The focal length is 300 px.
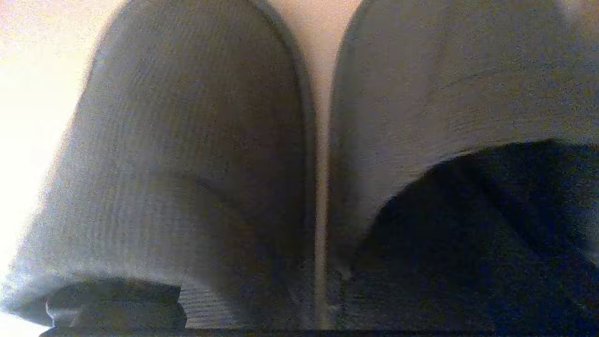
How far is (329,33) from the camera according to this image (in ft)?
0.45
